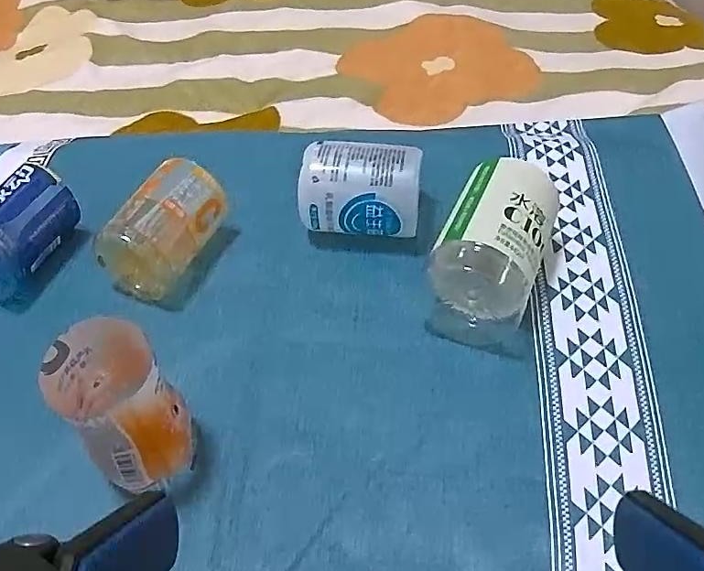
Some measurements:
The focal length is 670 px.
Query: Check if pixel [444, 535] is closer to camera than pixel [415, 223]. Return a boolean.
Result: true
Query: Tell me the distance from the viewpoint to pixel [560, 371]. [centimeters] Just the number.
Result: 38.0
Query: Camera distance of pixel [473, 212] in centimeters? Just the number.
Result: 38.5
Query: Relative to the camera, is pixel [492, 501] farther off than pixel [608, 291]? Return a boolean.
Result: false
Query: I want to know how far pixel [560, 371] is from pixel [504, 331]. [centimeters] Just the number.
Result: 4.2
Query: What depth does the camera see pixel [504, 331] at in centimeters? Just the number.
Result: 40.1
